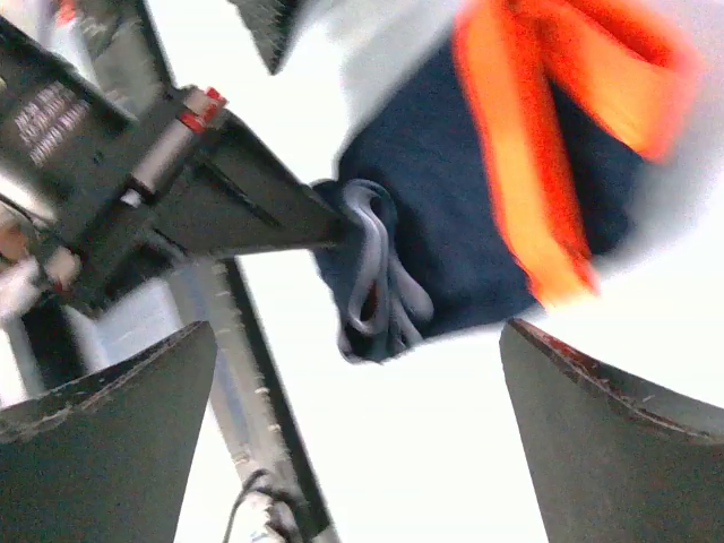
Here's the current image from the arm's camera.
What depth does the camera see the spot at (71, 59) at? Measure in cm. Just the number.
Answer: 47.4
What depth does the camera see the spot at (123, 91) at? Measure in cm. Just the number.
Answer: 40.8
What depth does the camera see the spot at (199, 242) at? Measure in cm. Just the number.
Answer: 20.1
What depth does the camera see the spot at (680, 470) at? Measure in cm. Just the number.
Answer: 6.7
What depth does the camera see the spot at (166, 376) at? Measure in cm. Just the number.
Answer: 11.1
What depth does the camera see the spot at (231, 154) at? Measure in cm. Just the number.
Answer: 20.0
